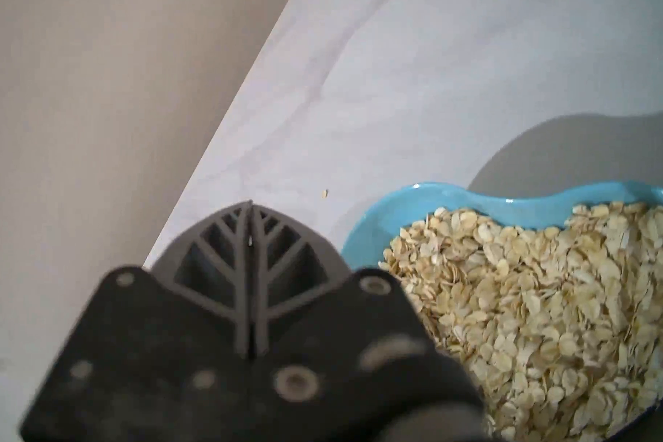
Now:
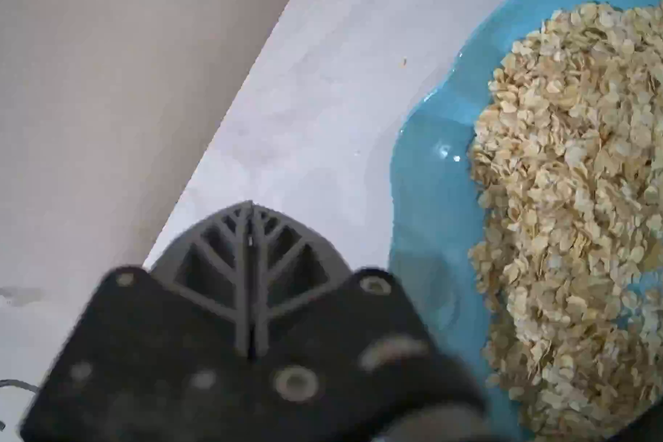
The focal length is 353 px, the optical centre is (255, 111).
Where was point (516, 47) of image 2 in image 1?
[403, 233]
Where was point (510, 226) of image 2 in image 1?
hidden
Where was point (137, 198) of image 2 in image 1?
[95, 272]
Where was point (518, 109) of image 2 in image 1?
hidden
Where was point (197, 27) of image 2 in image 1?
[155, 104]
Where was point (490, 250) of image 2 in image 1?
hidden
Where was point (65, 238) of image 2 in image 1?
[23, 310]
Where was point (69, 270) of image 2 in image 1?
[29, 341]
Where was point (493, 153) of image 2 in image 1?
hidden
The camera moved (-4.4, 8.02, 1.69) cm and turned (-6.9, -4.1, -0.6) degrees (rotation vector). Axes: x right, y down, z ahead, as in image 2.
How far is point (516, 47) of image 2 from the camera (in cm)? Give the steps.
In image 1: (403, 233)
Lens distortion: too large to triangulate
Depth by eye ~ 17.4 cm
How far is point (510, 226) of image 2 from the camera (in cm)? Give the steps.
In image 1: hidden, so can't triangulate
Depth by eye ~ 15.9 cm
